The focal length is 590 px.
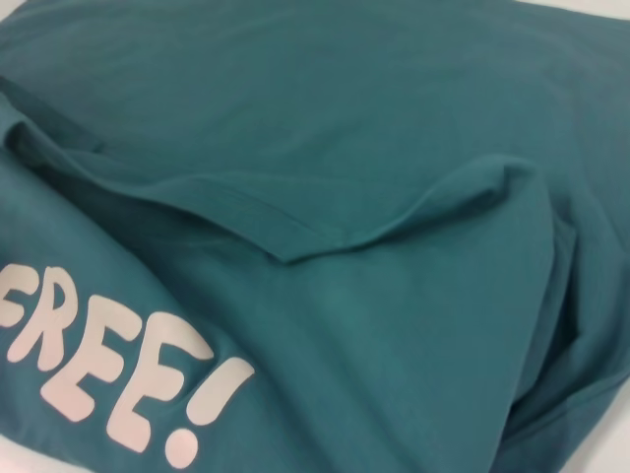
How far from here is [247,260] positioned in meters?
0.318

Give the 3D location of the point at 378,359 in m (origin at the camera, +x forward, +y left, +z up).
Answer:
(0.265, -0.026, -0.053)

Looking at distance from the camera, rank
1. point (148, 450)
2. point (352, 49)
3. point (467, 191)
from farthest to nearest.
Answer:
point (352, 49), point (467, 191), point (148, 450)

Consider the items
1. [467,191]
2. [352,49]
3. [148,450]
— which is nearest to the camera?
[148,450]

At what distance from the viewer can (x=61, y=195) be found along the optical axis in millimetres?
351

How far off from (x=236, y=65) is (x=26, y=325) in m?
0.240

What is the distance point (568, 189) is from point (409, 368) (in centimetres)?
15.3

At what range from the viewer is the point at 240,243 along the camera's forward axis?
327 millimetres

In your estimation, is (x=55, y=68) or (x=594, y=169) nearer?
(x=594, y=169)

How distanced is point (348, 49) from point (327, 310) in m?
0.241

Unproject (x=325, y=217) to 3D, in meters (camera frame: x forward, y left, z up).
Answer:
(0.335, -0.003, 0.012)

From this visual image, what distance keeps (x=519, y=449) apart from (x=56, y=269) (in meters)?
0.241

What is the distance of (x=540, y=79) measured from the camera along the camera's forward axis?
1.350 ft

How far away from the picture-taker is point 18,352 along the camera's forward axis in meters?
0.286

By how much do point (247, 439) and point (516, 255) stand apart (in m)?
0.160

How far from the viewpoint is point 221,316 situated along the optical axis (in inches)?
11.52

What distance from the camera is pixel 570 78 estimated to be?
1.346 feet

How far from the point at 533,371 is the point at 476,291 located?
0.046 m

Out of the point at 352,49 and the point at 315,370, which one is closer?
the point at 315,370

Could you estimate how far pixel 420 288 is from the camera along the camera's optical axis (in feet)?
0.964

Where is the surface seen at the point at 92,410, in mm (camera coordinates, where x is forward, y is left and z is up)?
(264, 100, -75)

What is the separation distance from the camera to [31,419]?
0.265 metres

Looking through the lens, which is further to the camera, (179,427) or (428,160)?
(428,160)
